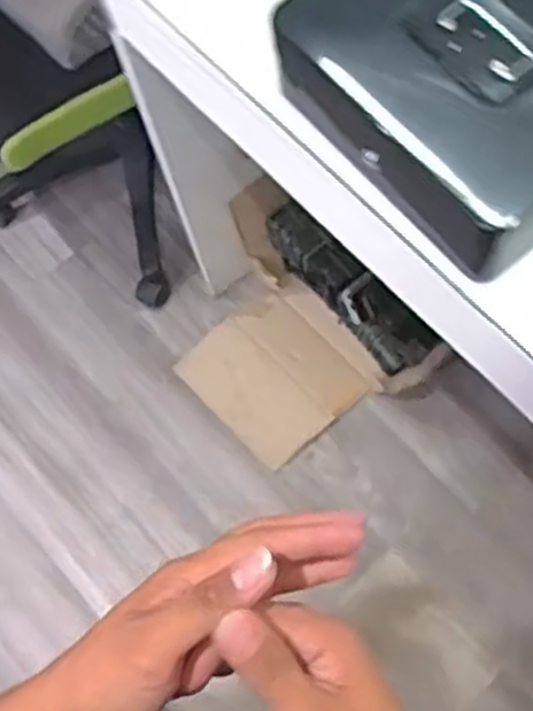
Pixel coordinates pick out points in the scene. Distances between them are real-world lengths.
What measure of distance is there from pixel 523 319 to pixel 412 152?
0.171 metres

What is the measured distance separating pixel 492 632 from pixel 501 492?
0.819 feet

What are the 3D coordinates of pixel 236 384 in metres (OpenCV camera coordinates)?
(-0.054, 0.057, 1.531)

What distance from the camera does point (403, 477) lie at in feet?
4.650

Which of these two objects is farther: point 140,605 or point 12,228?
point 12,228

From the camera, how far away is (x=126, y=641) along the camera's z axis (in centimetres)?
34.6

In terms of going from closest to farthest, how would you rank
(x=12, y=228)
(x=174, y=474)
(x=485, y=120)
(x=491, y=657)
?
(x=485, y=120)
(x=491, y=657)
(x=174, y=474)
(x=12, y=228)

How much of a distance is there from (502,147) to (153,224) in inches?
38.85

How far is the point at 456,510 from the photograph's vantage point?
1.404 meters

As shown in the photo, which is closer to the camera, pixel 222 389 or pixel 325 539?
pixel 325 539

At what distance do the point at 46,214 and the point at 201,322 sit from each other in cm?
39.4

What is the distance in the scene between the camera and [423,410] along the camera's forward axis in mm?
1439

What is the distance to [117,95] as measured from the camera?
1.244 m

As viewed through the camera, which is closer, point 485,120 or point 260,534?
point 260,534

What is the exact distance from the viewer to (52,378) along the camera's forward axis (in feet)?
5.114

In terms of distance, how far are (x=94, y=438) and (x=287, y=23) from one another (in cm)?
93.5

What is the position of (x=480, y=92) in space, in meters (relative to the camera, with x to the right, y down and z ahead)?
(0.181, -0.216, 0.712)

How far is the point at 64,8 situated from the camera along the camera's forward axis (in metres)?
1.230

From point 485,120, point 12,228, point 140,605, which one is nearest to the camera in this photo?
point 140,605

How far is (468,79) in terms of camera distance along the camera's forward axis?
0.718 m

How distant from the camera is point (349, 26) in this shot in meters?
0.743

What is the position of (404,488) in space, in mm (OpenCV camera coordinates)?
(243, 235, 1411)

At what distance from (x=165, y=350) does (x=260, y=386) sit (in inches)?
7.64
